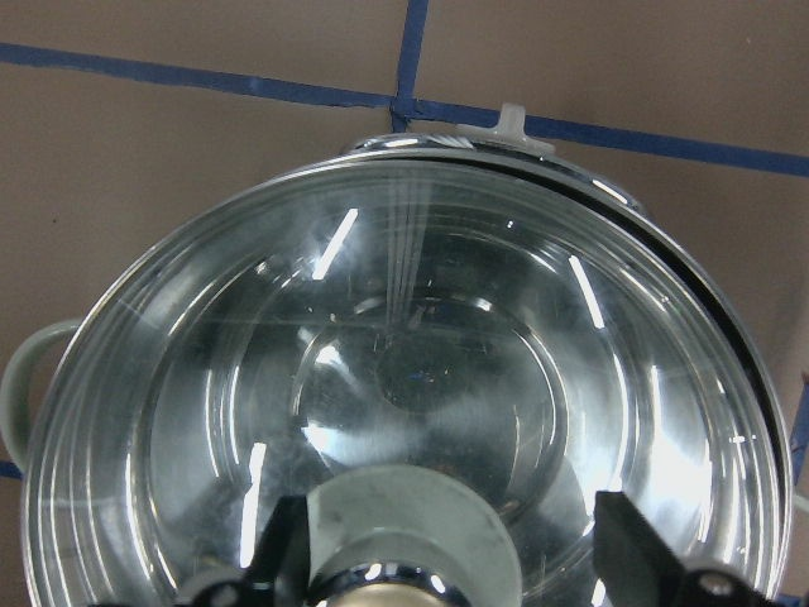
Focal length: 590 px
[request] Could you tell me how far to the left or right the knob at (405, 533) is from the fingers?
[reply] Roughly 0.012 meters left for the knob at (405, 533).
